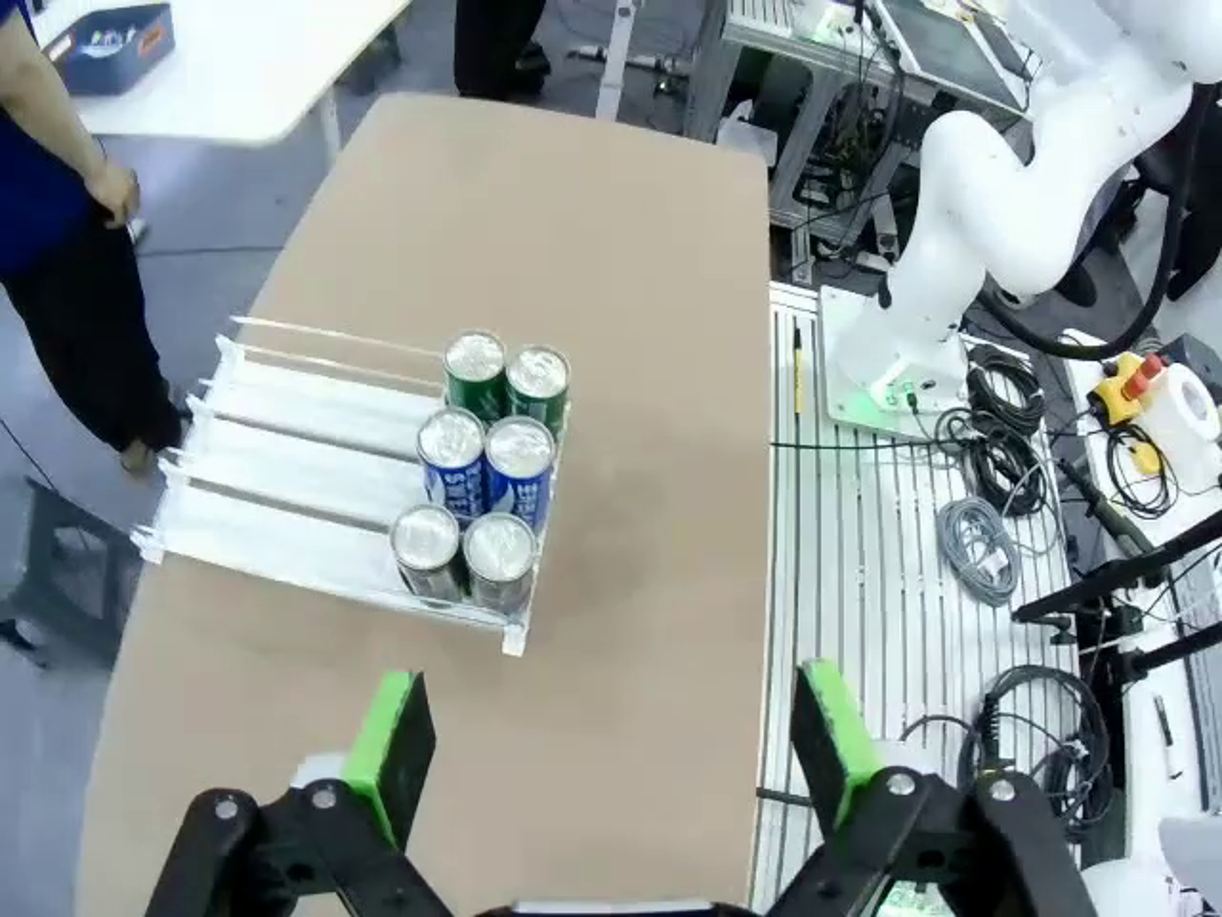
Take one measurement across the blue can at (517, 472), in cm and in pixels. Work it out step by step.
Real size ≈ 4.8 cm
Edges: (489, 469), (551, 477)
Apparent size = √((551 - 489)² + (477 - 469)²) = 63 px
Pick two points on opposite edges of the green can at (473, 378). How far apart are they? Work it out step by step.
Real size ≈ 4.6 cm
Edges: (447, 378), (505, 378)
Apparent size = 505 - 447 = 58 px
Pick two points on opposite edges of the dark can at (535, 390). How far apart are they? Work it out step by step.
Real size ≈ 4.5 cm
Edges: (508, 387), (565, 394)
Apparent size = √((565 - 508)² + (394 - 387)²) = 57 px
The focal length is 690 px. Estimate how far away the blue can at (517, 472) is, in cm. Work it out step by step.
Distance from the camera = focal length · real size / apparent size = 690 · 4.8 / 63 = 52.6 cm
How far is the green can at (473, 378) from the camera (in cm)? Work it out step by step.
Distance from the camera = focal length · real size / apparent size = 690 · 4.6 / 58 = 54.7 cm
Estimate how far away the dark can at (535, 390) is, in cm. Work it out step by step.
Distance from the camera = focal length · real size / apparent size = 690 · 4.5 / 57 = 54.5 cm
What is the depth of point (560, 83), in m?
2.440
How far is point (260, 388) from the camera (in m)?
0.647
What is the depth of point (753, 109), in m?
2.062
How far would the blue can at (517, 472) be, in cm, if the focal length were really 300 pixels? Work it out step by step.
Distance from the camera = focal length · real size / apparent size = 300 · 4.8 / 63 = 22.9 cm
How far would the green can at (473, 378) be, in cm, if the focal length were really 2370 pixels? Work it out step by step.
Distance from the camera = focal length · real size / apparent size = 2370 · 4.6 / 58 = 188.0 cm
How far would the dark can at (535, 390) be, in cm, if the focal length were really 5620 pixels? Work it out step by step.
Distance from the camera = focal length · real size / apparent size = 5620 · 4.5 / 57 = 443.7 cm
